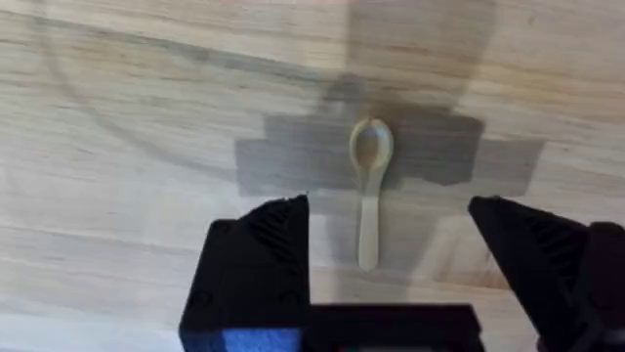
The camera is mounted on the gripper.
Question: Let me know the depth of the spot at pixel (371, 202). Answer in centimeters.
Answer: 23

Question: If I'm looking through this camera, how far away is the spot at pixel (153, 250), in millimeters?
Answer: 249

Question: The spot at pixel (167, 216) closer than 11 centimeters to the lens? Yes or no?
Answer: no

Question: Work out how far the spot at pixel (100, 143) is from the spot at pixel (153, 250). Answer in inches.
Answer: 3

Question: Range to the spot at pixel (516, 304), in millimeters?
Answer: 280

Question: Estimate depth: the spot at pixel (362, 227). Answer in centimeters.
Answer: 24

